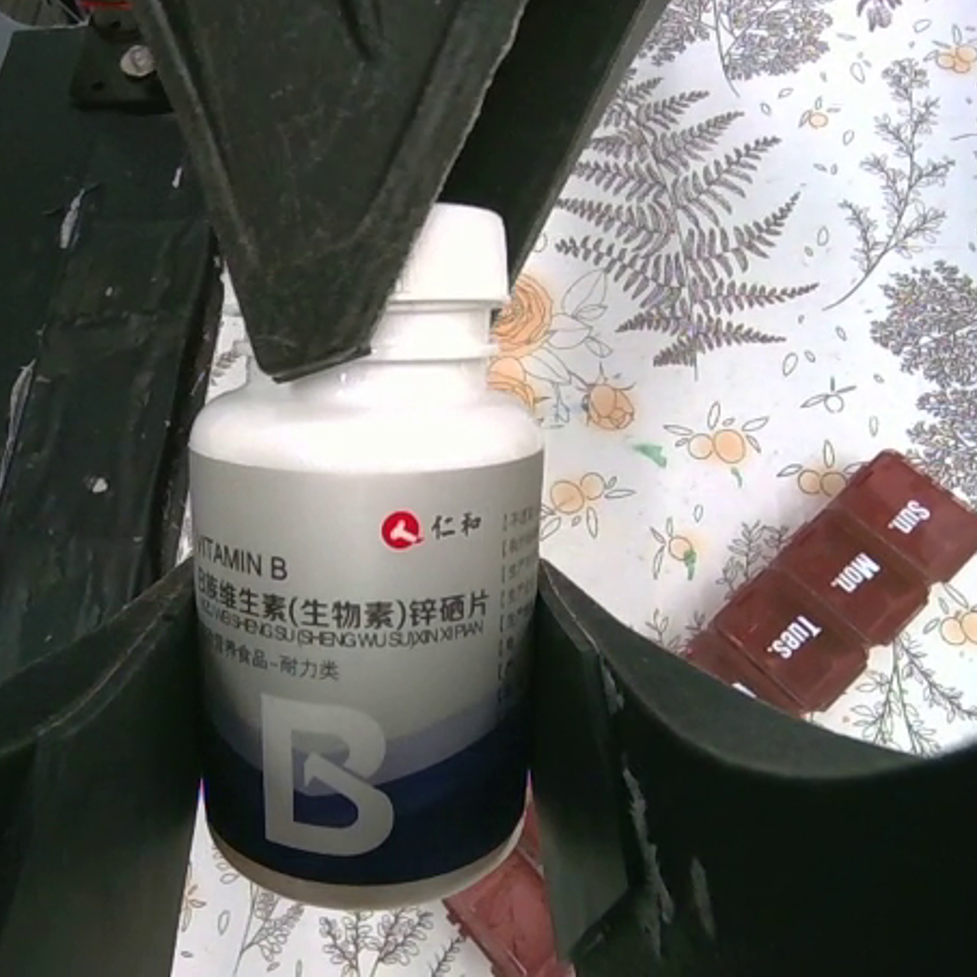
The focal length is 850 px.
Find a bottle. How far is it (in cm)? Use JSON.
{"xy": [365, 492], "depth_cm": 9.9}
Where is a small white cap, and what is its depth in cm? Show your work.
Position in the image: (456, 264)
Endpoints: (449, 301), (453, 206)
Span in pixels = sqrt((453 - 449)^2 + (301 - 206)^2) = 95 px
Actual span ≈ 1.2 cm
Distance = focal length * actual span / span in pixels = 850 * 1.2 / 95 = 10.7 cm
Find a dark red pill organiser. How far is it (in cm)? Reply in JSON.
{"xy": [844, 587], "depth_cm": 25.5}
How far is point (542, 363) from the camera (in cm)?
32.2
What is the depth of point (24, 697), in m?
0.09
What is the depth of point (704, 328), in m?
0.32
